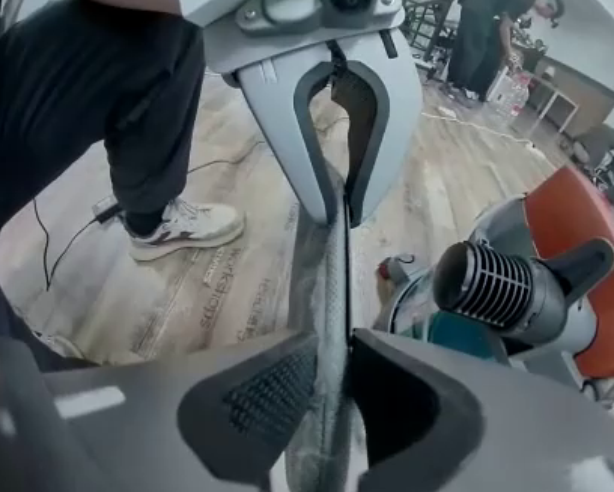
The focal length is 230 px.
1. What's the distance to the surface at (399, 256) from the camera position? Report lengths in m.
I'd estimate 0.486 m.
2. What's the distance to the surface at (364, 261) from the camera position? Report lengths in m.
I'd estimate 0.560 m.
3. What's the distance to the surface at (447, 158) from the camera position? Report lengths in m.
I'd estimate 0.915 m.
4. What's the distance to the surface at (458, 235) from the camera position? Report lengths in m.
I'd estimate 0.650 m.
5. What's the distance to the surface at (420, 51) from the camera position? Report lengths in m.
I'd estimate 2.356 m.
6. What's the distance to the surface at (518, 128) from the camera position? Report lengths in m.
I'd estimate 1.629 m.
